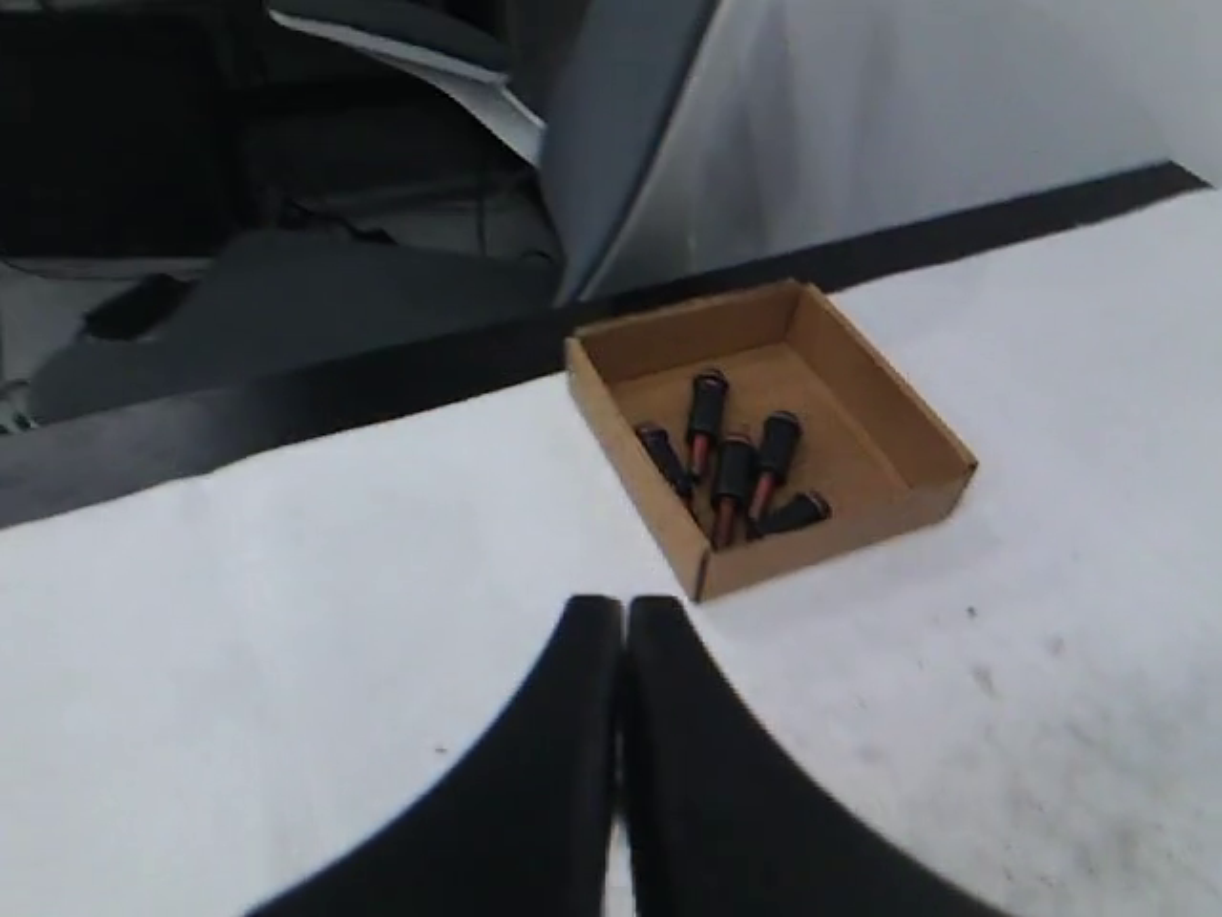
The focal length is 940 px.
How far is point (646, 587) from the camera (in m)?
0.442
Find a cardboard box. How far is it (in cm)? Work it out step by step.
Position in the image: (888, 467)
Edges: (619, 473), (899, 377)
Apparent span = √((899 − 619)² + (473 − 377)²) = 296 px
Real span ≈ 15.3 cm
Distance from the camera = focal length × real span / apparent span = 940 × 15.3 / 296 = 48.6 cm
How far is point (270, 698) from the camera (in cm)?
38.7
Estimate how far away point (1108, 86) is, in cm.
77.0
